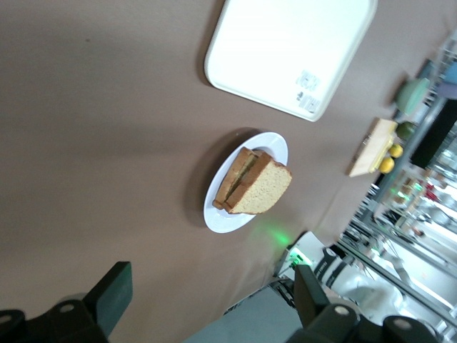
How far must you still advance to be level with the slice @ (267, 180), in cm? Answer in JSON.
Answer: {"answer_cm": 31.1}
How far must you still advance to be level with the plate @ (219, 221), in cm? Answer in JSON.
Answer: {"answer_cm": 35.4}
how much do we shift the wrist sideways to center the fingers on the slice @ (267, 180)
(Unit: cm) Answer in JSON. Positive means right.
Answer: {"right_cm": 7.2}
